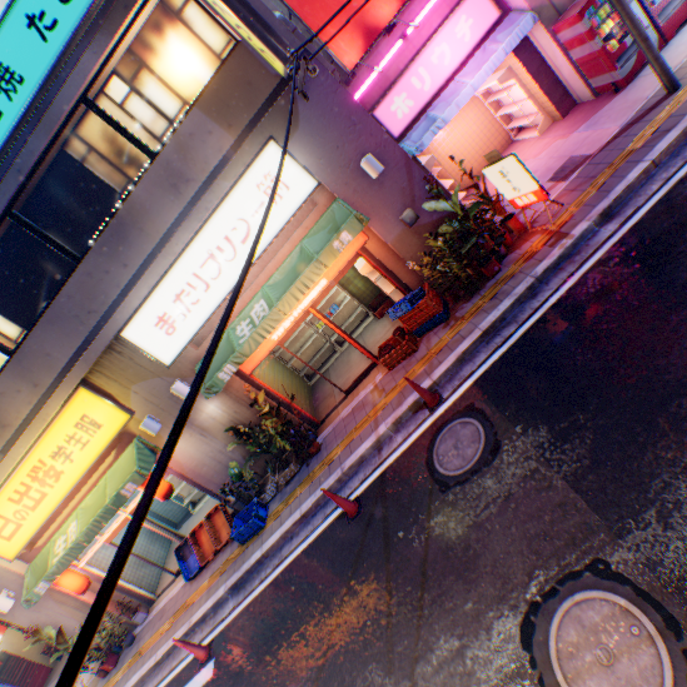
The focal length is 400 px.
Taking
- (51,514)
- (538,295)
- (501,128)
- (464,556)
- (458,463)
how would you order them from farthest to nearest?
(501,128), (51,514), (538,295), (458,463), (464,556)

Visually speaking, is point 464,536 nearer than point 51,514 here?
Yes

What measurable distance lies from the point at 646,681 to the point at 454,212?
24.2 ft

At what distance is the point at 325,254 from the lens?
26.4ft

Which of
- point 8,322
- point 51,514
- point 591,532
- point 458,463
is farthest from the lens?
point 51,514

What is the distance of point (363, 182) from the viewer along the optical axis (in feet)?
27.2

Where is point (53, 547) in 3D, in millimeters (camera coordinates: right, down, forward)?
(-7505, 5229, 10444)

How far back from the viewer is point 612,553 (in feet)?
14.2

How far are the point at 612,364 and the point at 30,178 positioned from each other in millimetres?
10575

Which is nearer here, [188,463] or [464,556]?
[464,556]

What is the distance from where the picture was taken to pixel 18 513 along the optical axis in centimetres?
1030

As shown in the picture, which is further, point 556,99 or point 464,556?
point 556,99

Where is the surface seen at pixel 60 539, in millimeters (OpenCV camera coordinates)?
(-7350, 5063, 10493)

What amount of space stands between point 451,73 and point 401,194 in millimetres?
4001

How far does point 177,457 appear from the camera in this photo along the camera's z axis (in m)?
10.5

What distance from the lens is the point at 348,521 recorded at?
7.87 m

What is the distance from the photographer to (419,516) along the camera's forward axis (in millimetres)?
6625

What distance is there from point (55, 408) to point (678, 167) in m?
13.4

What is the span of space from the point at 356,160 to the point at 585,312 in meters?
5.14

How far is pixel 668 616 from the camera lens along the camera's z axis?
12.3 feet

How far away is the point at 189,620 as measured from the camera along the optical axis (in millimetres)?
9973

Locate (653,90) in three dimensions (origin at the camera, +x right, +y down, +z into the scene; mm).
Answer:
(6480, -5307, 8263)

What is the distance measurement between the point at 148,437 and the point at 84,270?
439 centimetres
